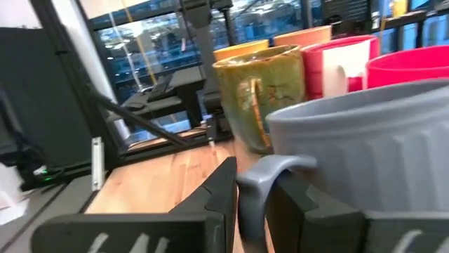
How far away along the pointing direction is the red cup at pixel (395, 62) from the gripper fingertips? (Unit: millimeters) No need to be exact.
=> 123 millimetres in the pointing direction.
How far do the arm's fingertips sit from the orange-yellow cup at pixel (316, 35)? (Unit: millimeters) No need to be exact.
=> 278 millimetres away.
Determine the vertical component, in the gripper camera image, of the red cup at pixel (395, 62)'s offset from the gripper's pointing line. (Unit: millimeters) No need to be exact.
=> Jog 37 millimetres up.
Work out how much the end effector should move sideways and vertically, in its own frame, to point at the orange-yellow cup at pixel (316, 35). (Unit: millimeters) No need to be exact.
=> The sideways and vertical offset from the gripper's axis to the orange-yellow cup at pixel (316, 35) is 111 millimetres to the right and 64 millimetres up.
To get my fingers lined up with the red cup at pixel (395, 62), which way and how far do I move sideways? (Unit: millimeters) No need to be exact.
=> 145 millimetres to the right to line up with the red cup at pixel (395, 62).
